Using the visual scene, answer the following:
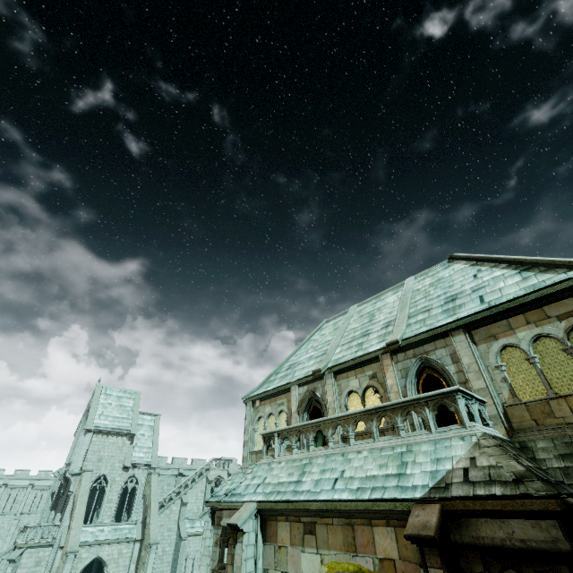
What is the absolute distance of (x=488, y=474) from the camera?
6441 millimetres

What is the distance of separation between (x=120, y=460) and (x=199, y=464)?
1517 centimetres

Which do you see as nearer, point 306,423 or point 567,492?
point 567,492

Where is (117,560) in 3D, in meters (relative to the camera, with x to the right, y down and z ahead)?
(-16.84, 27.39, 28.59)

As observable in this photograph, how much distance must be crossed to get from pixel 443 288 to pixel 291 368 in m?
10.4

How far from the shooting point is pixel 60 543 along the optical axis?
1033 inches

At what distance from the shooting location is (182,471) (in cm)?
3891

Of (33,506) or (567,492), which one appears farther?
(33,506)

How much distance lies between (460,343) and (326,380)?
6679 millimetres

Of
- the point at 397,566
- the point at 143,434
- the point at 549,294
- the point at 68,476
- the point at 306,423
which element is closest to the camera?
the point at 397,566

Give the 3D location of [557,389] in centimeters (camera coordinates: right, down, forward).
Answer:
(1656, 632, 1752)

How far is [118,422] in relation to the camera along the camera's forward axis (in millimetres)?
34375

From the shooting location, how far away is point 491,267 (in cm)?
1316

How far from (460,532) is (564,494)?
7.23ft

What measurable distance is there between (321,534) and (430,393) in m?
5.41

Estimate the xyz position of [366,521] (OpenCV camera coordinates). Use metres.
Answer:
(2.22, 6.50, 7.92)

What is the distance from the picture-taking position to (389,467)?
831cm

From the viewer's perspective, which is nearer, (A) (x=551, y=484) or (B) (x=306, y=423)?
(A) (x=551, y=484)

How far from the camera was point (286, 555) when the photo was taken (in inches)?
367

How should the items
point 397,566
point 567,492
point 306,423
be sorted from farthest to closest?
point 306,423, point 397,566, point 567,492

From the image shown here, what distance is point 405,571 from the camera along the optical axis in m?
6.86

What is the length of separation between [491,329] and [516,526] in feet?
20.9

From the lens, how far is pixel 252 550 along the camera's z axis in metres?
9.91
